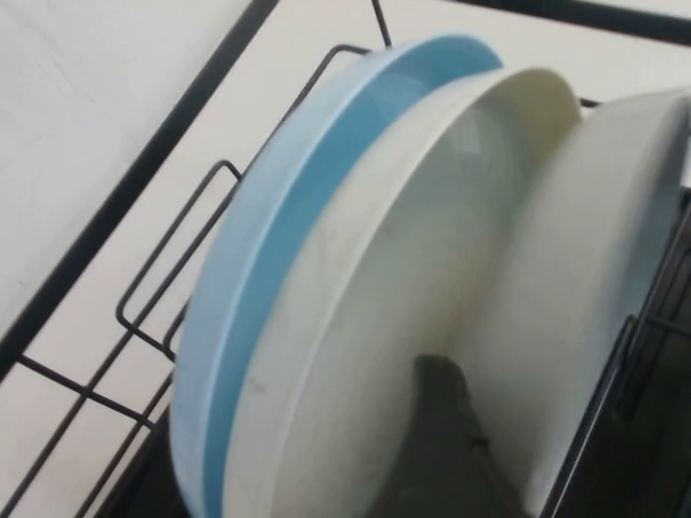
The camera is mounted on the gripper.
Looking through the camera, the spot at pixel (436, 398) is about 96 mm away.
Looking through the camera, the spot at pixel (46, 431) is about 375 mm away.
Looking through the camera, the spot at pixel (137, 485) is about 322 mm away.
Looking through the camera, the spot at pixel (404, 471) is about 74 mm away.
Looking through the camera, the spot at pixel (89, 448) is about 359 mm away.
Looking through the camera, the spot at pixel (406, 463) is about 76 mm away.
